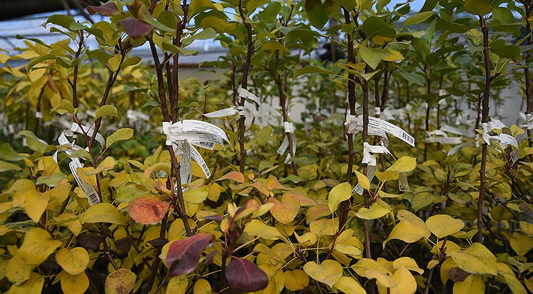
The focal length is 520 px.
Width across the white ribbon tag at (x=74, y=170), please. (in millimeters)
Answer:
23
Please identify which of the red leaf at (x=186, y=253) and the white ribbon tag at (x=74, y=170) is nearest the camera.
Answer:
red leaf
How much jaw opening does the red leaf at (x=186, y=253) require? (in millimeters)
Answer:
43
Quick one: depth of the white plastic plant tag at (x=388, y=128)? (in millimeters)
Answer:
912
